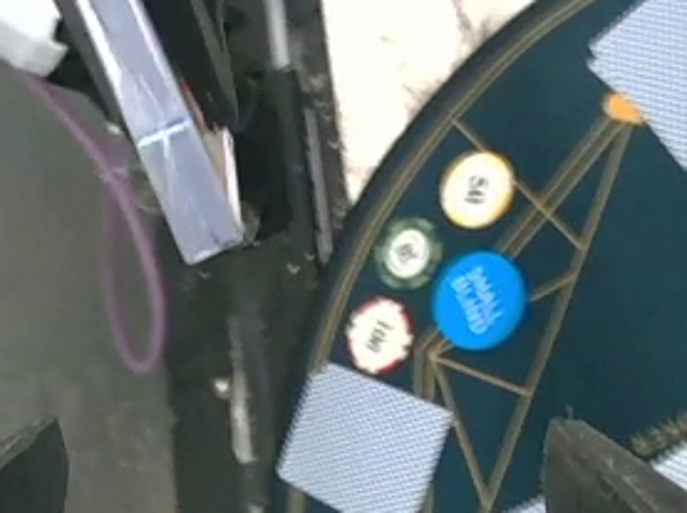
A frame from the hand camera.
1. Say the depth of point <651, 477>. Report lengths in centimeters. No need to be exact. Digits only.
11
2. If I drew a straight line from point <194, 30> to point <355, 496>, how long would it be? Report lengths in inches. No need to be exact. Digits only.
14
